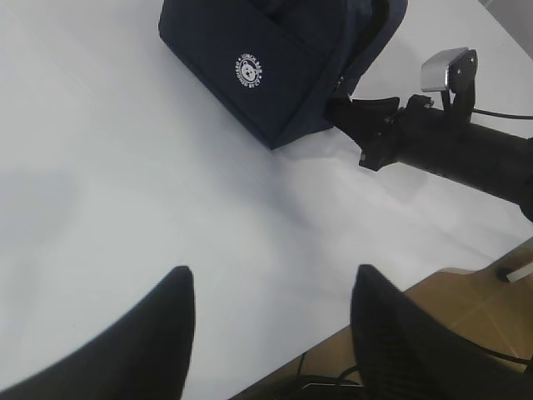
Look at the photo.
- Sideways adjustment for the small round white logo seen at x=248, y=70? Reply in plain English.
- I'd say 2.2 centimetres left.
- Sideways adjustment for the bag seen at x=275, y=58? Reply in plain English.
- I'd say 0.4 centimetres right.
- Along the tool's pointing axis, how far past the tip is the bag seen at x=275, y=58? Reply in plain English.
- That'd be 29.1 centimetres.
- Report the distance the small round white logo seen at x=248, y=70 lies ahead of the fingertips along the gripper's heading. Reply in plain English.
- Roughly 32.0 centimetres.
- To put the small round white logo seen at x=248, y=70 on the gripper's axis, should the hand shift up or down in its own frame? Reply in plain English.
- The gripper should go up.
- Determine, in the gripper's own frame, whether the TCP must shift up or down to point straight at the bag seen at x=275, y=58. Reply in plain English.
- Shift up.
